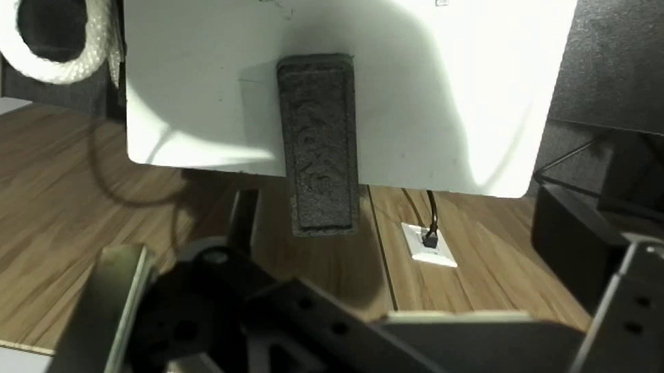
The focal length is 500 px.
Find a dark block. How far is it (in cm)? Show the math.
Location: (321, 147)
Edges: (314, 54), (324, 235)
Size in the image = √((324 - 314)² + (235 - 54)²) = 181 px
Real size ≈ 12.7 cm
Distance from the camera = focal length · real size / size in the image = 500 · 12.7 / 181 = 35.1 cm
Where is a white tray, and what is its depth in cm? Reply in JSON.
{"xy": [196, 43], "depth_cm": 34.7}
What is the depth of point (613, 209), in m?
1.33
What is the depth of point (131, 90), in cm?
36.1
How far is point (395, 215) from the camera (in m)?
1.10
